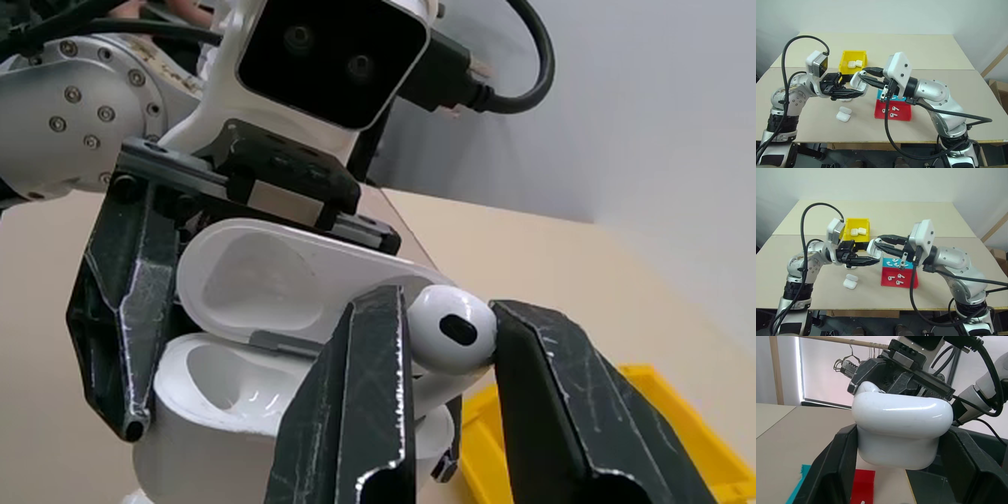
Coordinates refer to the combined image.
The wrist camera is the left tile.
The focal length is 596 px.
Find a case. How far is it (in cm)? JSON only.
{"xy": [257, 367], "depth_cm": 10.9}
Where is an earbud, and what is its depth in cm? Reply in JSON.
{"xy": [452, 327], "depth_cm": 9.4}
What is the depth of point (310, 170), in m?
0.152
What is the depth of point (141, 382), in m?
0.094
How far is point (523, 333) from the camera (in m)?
0.083
